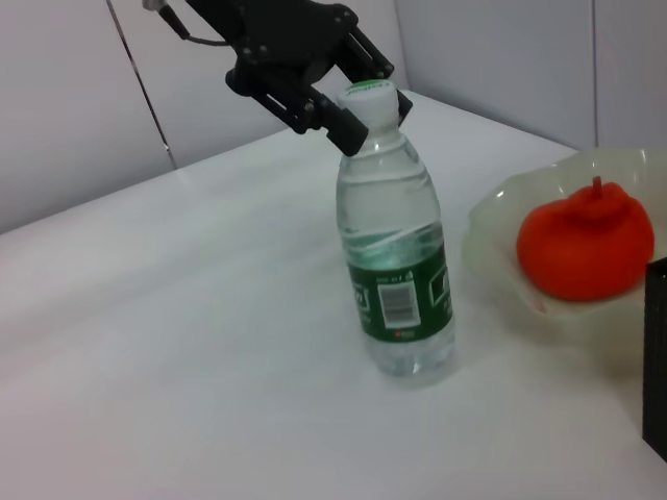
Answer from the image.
Prompt: Compute the depth of the spot at column 92, row 447 in camera coordinates.
A. 1.13 m
B. 1.85 m
C. 0.70 m
D. 0.43 m
Response: D.

Prompt: Which has the lower depth value, the spot at column 191, row 290 or the spot at column 227, row 342?
A. the spot at column 191, row 290
B. the spot at column 227, row 342
Response: B.

Prompt: So how far away from us is the spot at column 408, row 59 in this picture?
A. 1.63 m
B. 0.91 m
Response: B.

Prompt: Tell me the distance between the camera and the spot at column 215, row 155.
A. 0.89 m
B. 1.58 m
Response: A.

Prompt: Depth reading at the spot at column 507, row 39?
A. 0.42 m
B. 0.67 m
C. 1.07 m
Response: B.

Prompt: How far off is the spot at column 225, row 184 from whoever took this picture?
A. 1.53 m
B. 0.19 m
C. 0.38 m
D. 0.77 m
Response: D.

